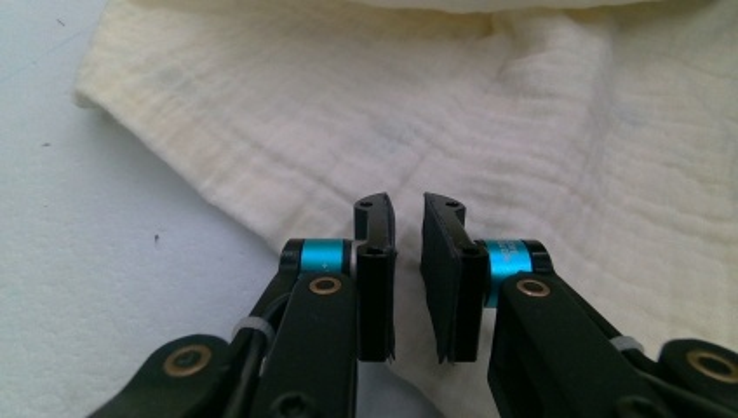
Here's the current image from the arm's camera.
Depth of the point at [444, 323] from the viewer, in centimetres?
approx. 8 centimetres
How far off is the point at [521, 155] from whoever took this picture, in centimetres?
approx. 11 centimetres
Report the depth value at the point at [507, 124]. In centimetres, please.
approx. 12 centimetres
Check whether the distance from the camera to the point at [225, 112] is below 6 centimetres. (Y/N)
N
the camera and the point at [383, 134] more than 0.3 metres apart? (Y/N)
N
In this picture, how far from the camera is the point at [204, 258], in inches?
approx. 4 inches
